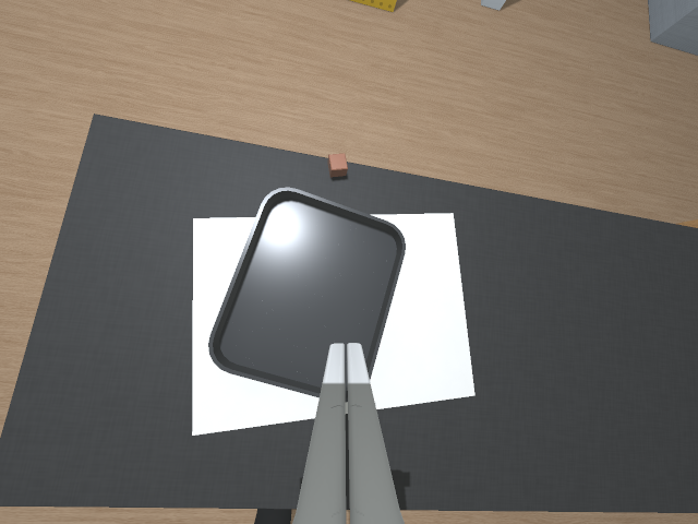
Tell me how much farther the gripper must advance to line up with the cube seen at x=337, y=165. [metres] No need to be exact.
In the pointing direction, the distance still to close between the jaws and the cube seen at x=337, y=165 is 0.33 metres.
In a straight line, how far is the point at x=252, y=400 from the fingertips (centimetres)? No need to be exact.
From the fingertips, the distance to the point at x=252, y=400 comes to 32 centimetres.
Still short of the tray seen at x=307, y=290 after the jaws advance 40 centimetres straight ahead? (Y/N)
N
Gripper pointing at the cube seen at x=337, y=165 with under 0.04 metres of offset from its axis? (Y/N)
N
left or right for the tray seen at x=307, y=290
With the gripper as reference, the tray seen at x=307, y=290 sits to the left.
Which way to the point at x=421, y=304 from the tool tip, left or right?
From the hand's current position, the point at x=421, y=304 is to the right.
